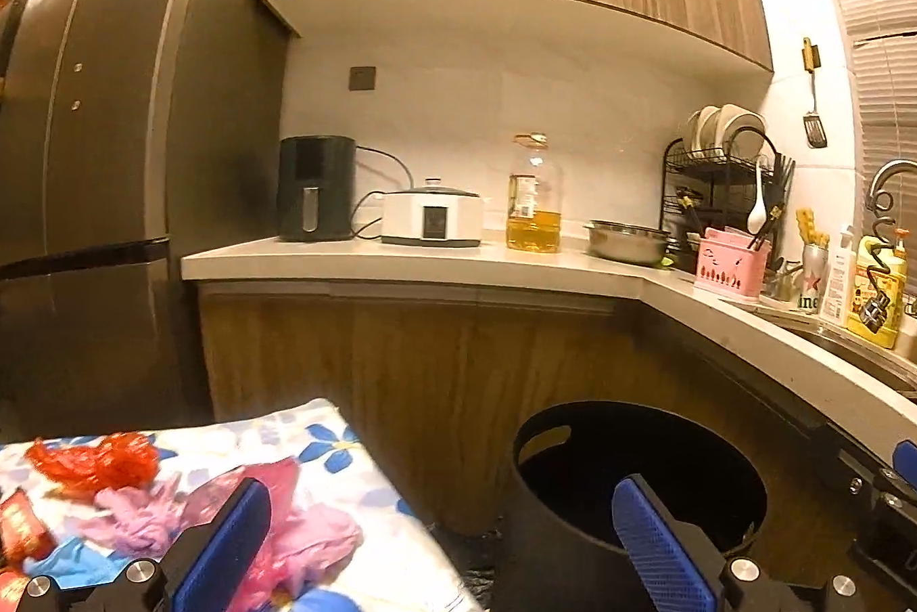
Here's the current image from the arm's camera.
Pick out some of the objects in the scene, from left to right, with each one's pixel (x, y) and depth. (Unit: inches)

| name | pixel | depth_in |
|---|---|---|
| pink plastic bag | [137, 522] | 9.1 |
| black air fryer | [316, 188] | 39.2 |
| white rice cooker | [433, 214] | 38.4 |
| cooking oil bottle | [533, 219] | 42.3 |
| stainless steel pot | [637, 245] | 42.1 |
| pink plastic basket | [726, 267] | 27.7 |

